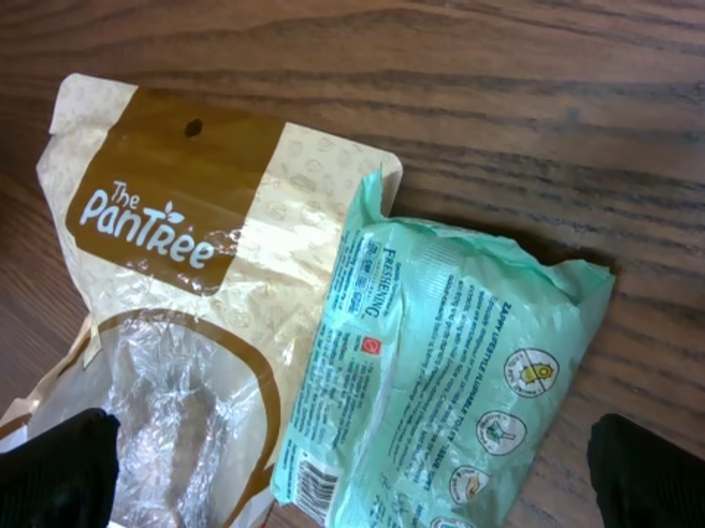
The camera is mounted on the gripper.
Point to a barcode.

x=312, y=481

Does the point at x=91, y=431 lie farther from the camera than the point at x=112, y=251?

no

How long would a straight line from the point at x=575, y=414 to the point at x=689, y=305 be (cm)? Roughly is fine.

They're about 4 cm apart.

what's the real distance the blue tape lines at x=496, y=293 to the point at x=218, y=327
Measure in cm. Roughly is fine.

This photo doesn't show any blue tape lines.

